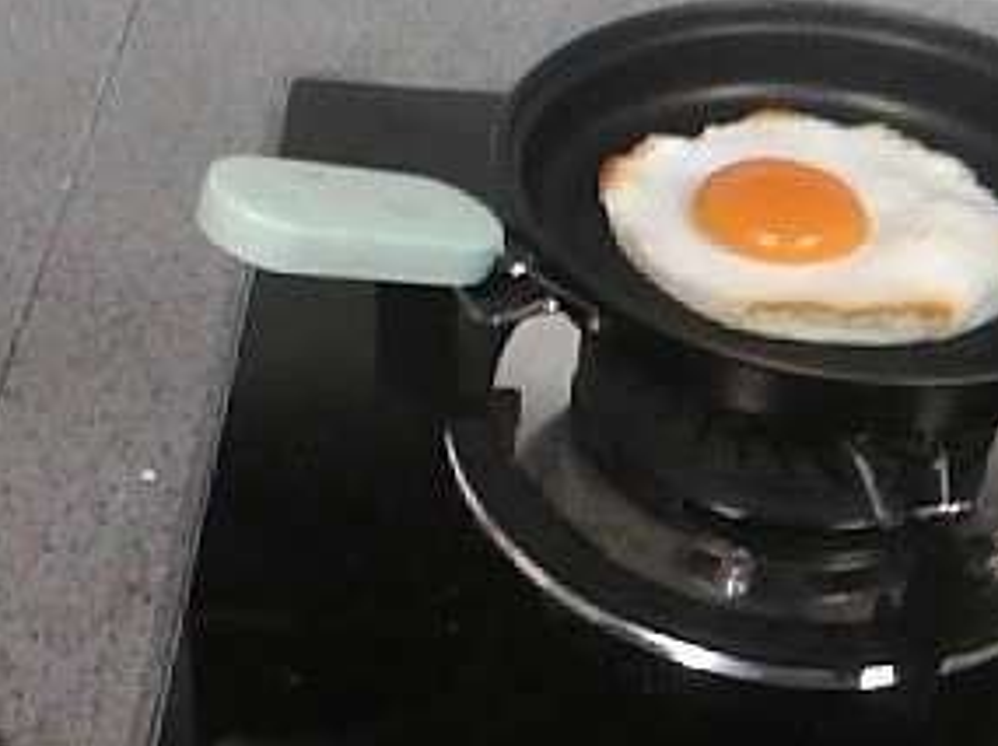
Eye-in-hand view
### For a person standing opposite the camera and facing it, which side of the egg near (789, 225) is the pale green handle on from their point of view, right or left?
Right

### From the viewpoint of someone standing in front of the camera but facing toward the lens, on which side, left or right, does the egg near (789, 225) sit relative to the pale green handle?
Left

